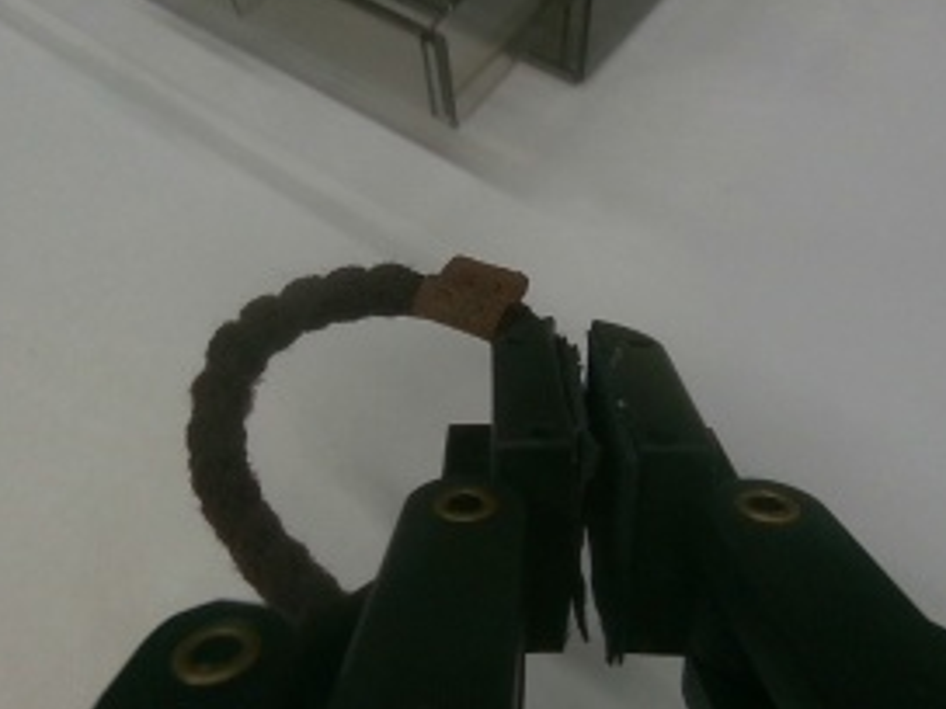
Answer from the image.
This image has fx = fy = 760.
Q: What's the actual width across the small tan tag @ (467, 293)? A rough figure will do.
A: Approx. 12 millimeters.
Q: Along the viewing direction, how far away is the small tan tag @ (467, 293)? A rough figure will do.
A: Approx. 99 millimeters.
